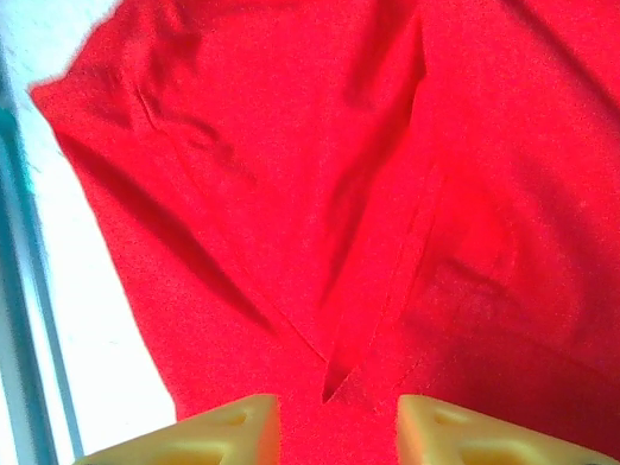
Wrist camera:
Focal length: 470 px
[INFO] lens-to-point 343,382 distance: 0.152 metres
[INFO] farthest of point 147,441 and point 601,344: point 601,344
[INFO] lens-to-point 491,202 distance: 0.137 metres
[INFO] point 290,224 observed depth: 0.170 metres
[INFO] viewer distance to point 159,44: 0.200 metres
